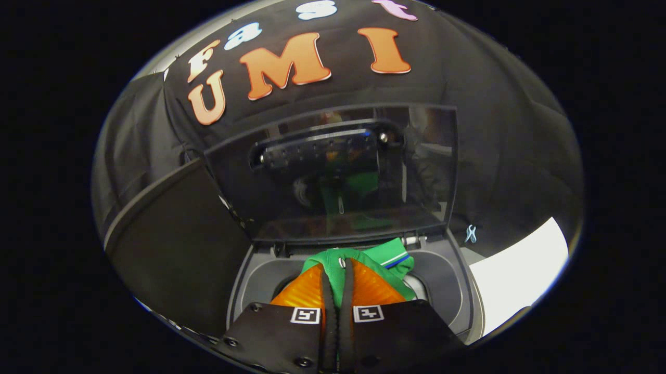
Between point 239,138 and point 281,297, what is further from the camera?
point 239,138

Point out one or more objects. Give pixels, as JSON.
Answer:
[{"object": "dark see-through lid", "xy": [333, 171]}, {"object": "green garment", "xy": [387, 259]}]

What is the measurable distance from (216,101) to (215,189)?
768 millimetres

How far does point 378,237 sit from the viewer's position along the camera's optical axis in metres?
0.271

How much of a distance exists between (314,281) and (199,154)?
47.98 inches

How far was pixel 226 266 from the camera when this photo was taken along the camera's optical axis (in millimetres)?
249

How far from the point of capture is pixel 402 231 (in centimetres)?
26.3

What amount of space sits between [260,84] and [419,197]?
2.653ft

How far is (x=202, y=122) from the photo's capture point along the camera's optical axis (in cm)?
68.3

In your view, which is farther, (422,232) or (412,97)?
(412,97)

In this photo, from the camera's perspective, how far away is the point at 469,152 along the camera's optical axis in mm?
626

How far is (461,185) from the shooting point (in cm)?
73.9

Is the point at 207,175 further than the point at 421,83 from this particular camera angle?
No

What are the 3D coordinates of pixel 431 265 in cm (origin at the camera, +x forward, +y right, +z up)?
(21.7, 14.8, -12.9)

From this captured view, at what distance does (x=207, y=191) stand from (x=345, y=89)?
63.3cm

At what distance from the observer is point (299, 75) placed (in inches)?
20.99

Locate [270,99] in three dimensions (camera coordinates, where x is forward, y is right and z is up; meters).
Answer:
(0.612, -0.300, 0.483)

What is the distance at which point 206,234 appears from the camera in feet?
0.773
